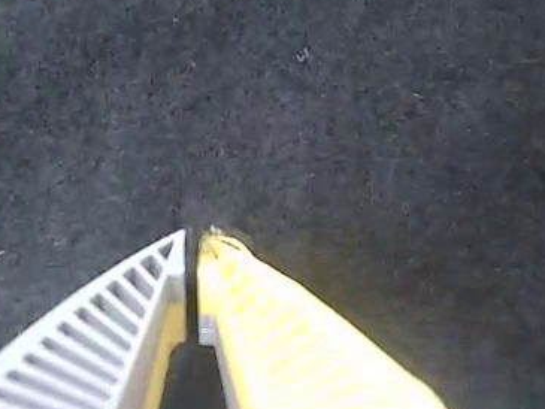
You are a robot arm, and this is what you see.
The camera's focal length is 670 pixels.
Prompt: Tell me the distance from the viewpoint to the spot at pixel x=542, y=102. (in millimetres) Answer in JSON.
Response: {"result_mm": 145}

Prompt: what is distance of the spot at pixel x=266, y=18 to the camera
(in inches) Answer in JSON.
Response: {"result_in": 5.8}

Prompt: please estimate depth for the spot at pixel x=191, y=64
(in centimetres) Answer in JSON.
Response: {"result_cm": 14.5}

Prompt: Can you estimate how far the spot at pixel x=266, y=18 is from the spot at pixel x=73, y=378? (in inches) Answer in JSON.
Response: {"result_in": 3.5}

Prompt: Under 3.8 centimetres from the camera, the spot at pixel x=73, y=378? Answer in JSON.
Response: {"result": false}

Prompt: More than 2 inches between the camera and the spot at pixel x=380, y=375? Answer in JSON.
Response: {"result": true}

